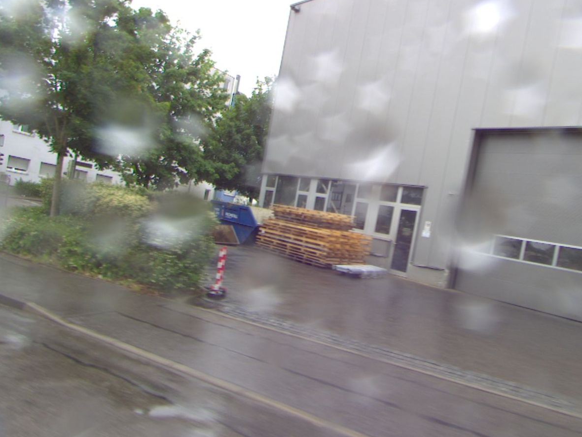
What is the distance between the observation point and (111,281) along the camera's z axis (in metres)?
9.39

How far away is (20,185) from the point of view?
4160 cm

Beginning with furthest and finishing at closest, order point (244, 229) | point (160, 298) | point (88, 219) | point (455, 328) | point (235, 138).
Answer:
point (235, 138) > point (244, 229) > point (88, 219) > point (455, 328) > point (160, 298)

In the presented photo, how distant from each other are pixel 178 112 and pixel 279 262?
12.1m

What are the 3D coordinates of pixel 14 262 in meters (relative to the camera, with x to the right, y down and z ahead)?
(-5.94, 0.93, 11.03)

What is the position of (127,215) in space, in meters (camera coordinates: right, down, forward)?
(-3.47, -0.06, 10.80)

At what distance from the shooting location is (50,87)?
48.2ft

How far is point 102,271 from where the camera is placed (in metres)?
10.1

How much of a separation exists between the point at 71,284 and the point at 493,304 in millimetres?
10548

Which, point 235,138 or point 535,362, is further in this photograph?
point 235,138

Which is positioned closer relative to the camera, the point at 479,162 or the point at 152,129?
the point at 479,162

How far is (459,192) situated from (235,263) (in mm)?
7425

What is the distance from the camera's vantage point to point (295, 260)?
16.7m

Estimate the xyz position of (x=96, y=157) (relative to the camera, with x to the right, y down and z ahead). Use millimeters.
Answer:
(-5734, -1740, 15170)

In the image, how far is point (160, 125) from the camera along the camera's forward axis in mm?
22896

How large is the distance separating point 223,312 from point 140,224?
130 inches

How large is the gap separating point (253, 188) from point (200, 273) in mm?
19986

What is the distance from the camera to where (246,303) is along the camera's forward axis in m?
8.63

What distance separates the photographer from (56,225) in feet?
40.3

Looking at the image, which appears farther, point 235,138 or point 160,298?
point 235,138

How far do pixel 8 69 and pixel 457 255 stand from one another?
14.0 metres

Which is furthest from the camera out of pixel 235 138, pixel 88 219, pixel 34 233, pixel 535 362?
pixel 235 138

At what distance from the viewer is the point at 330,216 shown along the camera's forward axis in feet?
53.7
